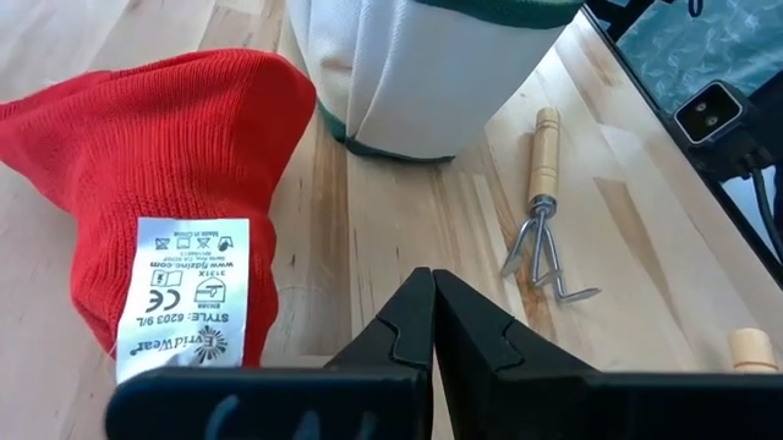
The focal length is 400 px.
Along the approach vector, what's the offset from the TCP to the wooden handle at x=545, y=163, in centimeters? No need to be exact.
The wooden handle at x=545, y=163: 17 centimeters.
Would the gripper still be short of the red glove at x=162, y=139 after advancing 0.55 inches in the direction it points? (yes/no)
Yes.
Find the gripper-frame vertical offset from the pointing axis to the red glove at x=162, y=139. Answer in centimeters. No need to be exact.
Move the gripper 4 centimeters up.
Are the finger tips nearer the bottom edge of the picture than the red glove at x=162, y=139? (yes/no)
Yes.
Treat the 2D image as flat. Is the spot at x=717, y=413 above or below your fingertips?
In the 2D image, the spot at x=717, y=413 is below the fingertips.
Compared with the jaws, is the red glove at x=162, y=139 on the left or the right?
Going by the photo, left.
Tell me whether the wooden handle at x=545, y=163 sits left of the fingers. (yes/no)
No.
